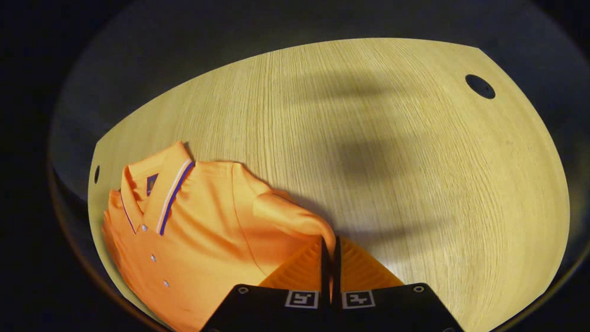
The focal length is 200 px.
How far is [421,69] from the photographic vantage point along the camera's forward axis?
0.17 meters

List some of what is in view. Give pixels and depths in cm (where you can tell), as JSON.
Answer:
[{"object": "shirt", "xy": [202, 251], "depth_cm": 15.3}, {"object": "collar", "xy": [160, 192]}]

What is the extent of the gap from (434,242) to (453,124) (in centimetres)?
13.5

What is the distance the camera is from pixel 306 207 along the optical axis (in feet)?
0.49

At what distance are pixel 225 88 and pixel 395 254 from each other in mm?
288

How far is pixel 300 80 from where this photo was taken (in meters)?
0.20

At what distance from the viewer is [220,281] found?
13.8 centimetres

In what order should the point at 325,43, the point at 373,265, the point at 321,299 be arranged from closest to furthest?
1. the point at 321,299
2. the point at 373,265
3. the point at 325,43

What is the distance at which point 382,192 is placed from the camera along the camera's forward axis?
5.43 inches

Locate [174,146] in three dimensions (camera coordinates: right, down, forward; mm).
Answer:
(-151, -25, 200)

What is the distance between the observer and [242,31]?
0.19 metres

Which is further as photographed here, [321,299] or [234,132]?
[234,132]

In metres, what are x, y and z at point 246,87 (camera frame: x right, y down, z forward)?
(-0.066, -0.113, 0.223)

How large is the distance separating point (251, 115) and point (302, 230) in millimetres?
144

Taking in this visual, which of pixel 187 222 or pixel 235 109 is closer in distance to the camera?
pixel 187 222

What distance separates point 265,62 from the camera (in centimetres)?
23.6

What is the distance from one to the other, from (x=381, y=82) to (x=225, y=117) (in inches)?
7.33

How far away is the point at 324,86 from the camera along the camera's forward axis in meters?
0.19
